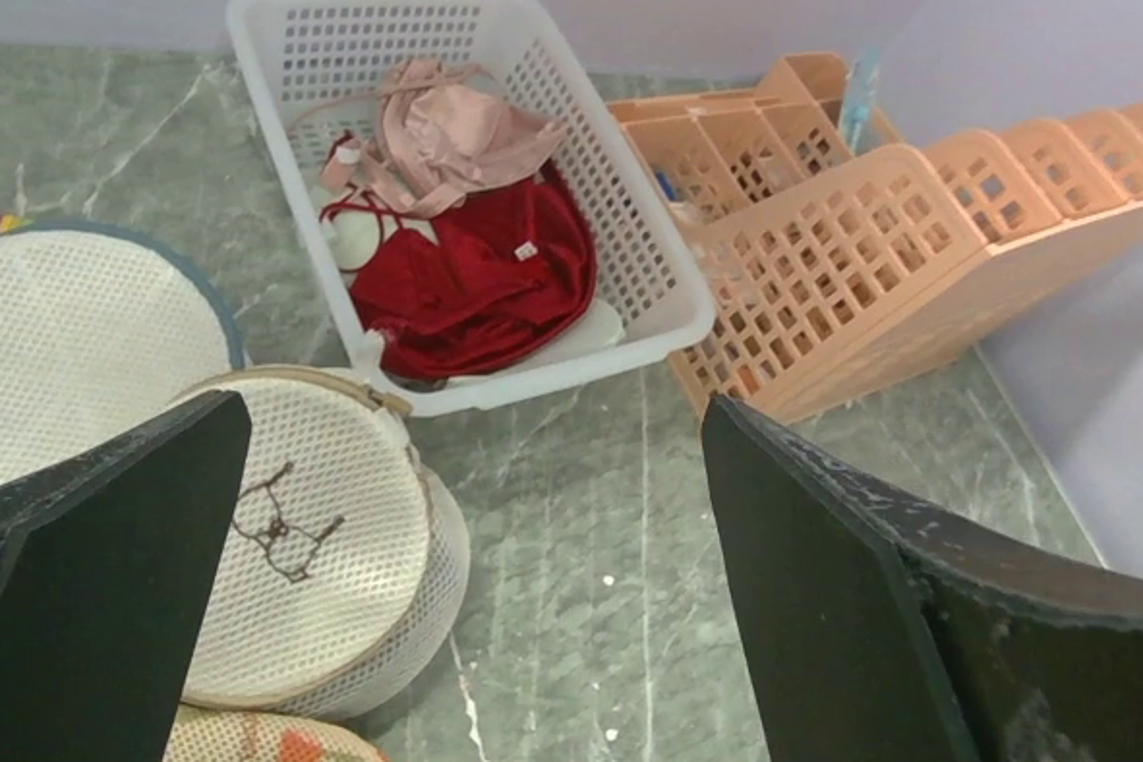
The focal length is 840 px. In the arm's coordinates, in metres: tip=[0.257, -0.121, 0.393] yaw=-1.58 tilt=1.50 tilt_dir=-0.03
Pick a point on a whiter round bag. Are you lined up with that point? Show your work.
Whiter round bag: pixel (66, 323)
Going straight down, the gripper lands at: (273, 700)
Error right in the picture: about -0.131 m
Error up in the picture: about 0.155 m
Picture right, in the arm's axes = (cos(yaw), sin(yaw)) = (cos(-1.58), sin(-1.58)) = (-0.009, -1.000)
Picture up, in the arm's axes = (-sin(yaw), cos(yaw)) = (1.000, -0.009)
Move = error right * picture right + error up * picture up = -0.131 * (-0.009, -1.000) + 0.155 * (1.000, -0.009) = (0.156, 0.130) m
New position = tip + move = (0.257, -0.121) + (0.156, 0.130) = (0.413, 0.009) m
Distance to move = sqrt(0.156^2 + 0.130^2) = 0.203 m
Lined up (within 0.02 m)? 0.203 >= 0.02, so no
